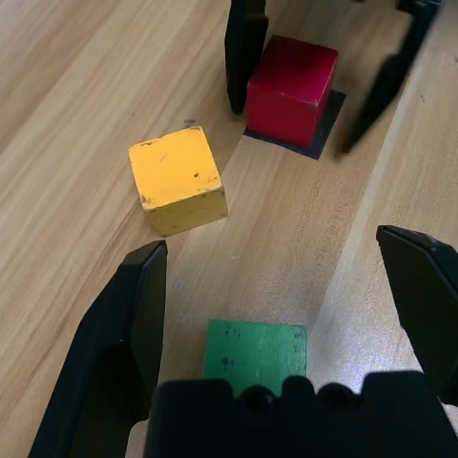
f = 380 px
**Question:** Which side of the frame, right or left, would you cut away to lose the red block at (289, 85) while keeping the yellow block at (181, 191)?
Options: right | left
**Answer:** right

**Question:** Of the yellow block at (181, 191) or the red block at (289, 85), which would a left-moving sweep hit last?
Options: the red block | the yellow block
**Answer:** the yellow block

